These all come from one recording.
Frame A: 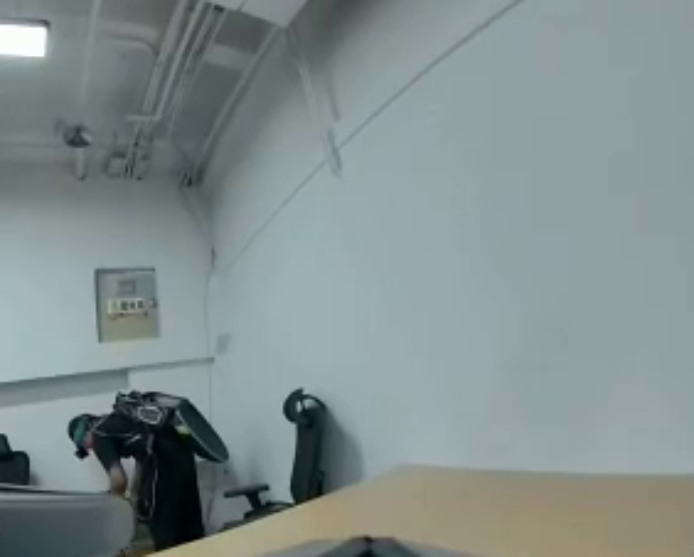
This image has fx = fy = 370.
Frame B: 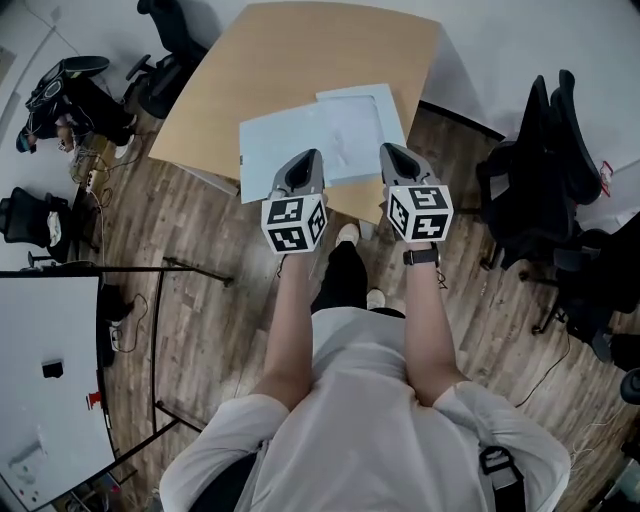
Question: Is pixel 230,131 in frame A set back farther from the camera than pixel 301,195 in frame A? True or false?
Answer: true

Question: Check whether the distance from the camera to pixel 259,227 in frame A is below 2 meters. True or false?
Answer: false

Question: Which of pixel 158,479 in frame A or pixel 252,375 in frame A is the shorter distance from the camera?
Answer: Closer: pixel 158,479 in frame A

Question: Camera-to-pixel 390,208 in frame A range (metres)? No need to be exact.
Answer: Maybe 1.5 meters.

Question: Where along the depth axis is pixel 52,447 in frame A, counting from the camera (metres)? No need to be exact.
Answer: The depth is 2.1 meters.

